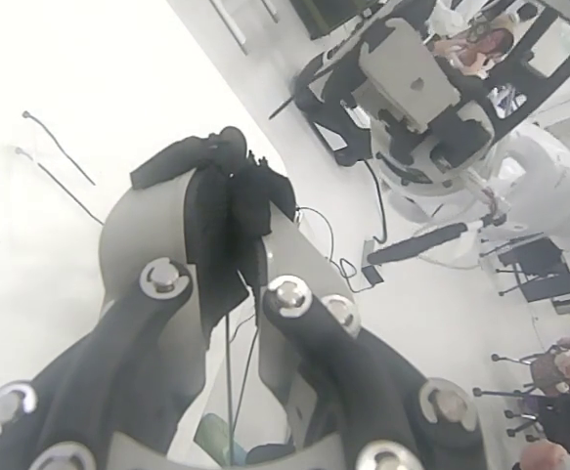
(1) From this vantage point, how far off is the surface at <198, 244>? [centimetres] No need to be exact.
Solution: About 11 centimeters from the camera.
(2) Checking: how far is the surface at <323, 239> from my camera right now? [centimetres] No need to be exact.
Solution: About 233 centimeters.
(3) Distance from camera to the surface at <46, 407>: does it exceed 3 centimeters? True or false?
Solution: True
(4) how far past the surface at <212, 238> is the surface at <461, 338>, depth-wise
[centimetres] No need to be exact.
Solution: Looks like 355 centimeters.
